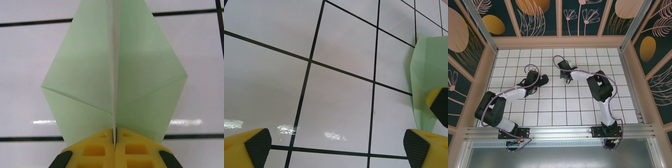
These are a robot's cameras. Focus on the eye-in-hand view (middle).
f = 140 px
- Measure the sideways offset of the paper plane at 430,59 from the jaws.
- Probably 18.7 centimeters to the right.
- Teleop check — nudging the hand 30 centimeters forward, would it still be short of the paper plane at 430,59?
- Nope.
